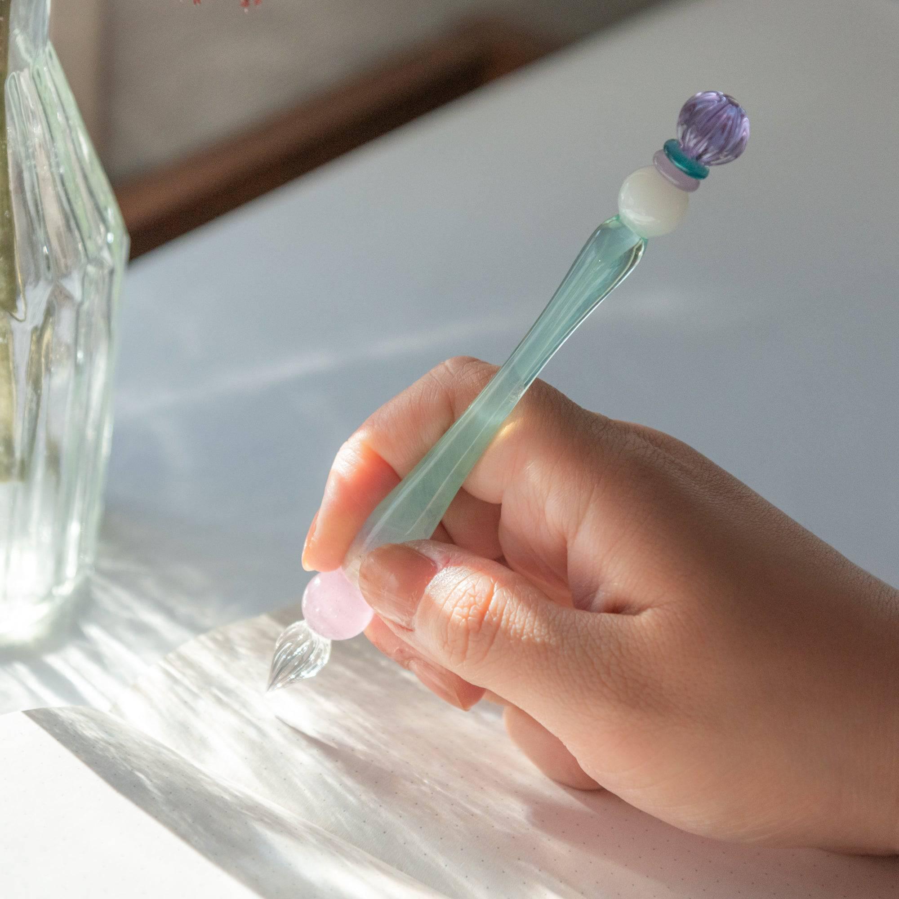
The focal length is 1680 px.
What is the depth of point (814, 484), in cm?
51.7
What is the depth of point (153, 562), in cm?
46.8
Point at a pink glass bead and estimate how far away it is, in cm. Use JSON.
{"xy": [335, 607], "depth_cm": 37.5}
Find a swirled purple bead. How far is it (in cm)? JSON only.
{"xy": [713, 127], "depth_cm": 31.7}
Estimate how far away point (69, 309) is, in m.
0.40
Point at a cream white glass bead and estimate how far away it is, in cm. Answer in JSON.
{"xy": [651, 203], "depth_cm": 32.3}
